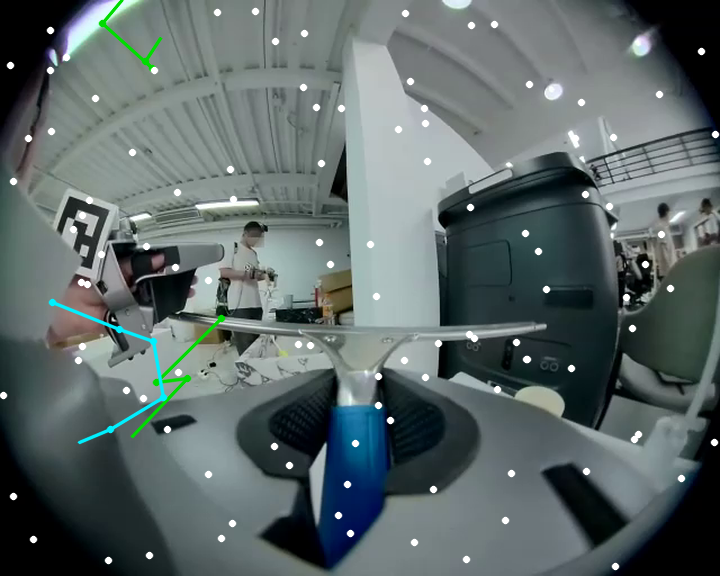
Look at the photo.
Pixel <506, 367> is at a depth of 0.35 meters.
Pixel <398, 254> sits 0.48 meters from the camera.
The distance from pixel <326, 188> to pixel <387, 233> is 2.59 meters.
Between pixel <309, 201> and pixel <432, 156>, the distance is 2.46 meters.
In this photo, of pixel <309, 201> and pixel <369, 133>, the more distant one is pixel <309, 201>.
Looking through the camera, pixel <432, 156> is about 1.70 meters away.
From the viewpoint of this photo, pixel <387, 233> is 0.47 meters away.
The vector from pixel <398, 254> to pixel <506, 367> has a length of 0.45 meters.
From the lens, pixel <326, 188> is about 2.53 meters away.
